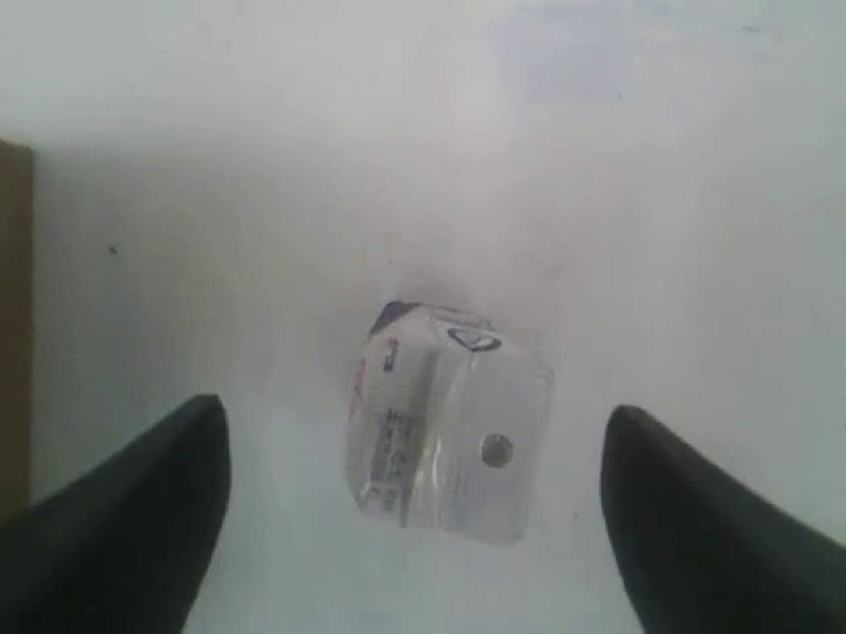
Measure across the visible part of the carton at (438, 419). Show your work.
True span: about 4.7 cm
Endpoints: (351, 403), (543, 440)
Apparent span = sqrt((543 - 351)^2 + (440 - 403)^2) = 196 px
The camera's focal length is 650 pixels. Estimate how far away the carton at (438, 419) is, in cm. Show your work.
Depth = focal length * true span / apparent span = 650 * 4.7 / 196 = 15.6 cm
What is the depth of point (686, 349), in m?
0.266
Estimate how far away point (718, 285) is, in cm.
26.7
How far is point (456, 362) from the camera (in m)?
0.150
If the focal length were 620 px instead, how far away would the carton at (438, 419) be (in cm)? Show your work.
Depth = focal length * true span / apparent span = 620 * 4.7 / 196 = 14.9 cm
